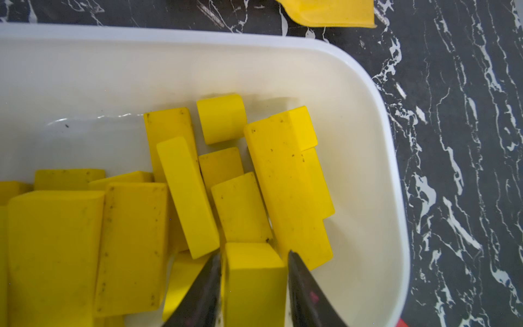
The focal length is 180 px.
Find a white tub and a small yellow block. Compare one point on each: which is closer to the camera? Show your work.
White tub: at (77, 74), depth ~ 9.1 cm
Small yellow block: at (222, 110), depth ~ 12.0 cm
Comparison: 9.1 < 12.0
Closer to the camera: white tub
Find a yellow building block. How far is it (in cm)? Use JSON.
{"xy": [133, 241], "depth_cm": 9.1}
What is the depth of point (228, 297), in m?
0.08
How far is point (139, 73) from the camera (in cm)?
9.6
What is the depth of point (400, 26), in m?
0.20
